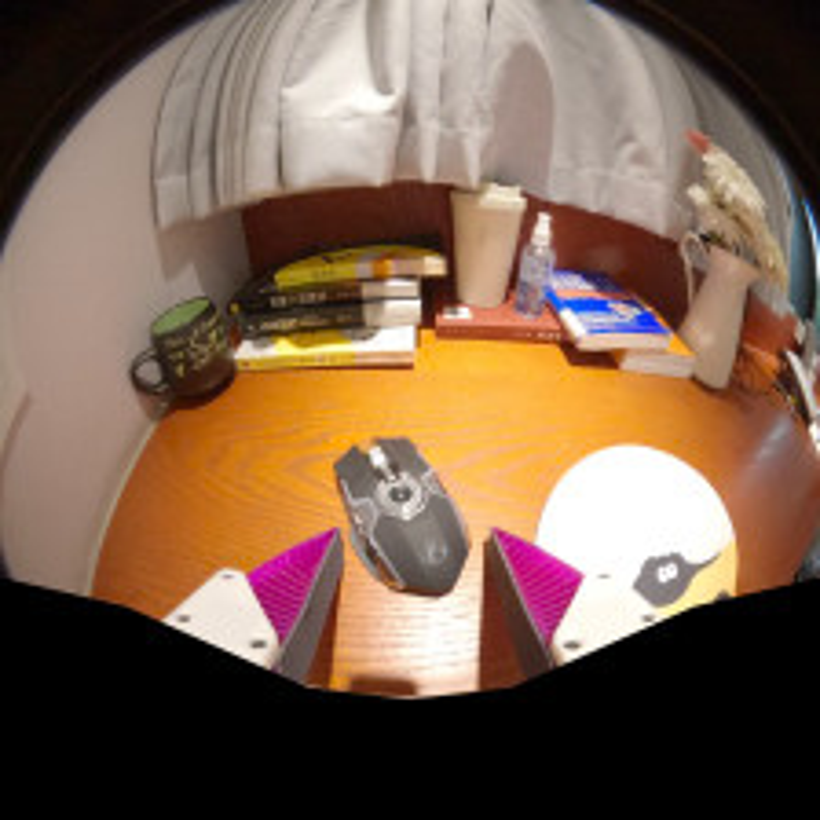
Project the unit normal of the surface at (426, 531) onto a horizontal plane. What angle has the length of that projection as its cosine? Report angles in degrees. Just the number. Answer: 74
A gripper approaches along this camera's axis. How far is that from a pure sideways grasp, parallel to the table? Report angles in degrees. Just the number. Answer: 43
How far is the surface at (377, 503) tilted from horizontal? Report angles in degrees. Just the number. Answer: 18
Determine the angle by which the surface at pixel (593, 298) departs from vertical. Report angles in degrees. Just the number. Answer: 83
